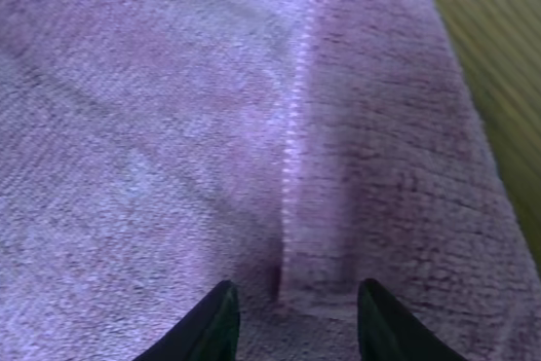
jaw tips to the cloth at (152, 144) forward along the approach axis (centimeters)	3
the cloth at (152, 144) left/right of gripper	left
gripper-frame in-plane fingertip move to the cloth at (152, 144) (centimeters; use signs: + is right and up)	(-4, 4)
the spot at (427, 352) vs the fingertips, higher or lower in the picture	lower
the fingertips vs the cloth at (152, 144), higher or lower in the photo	lower
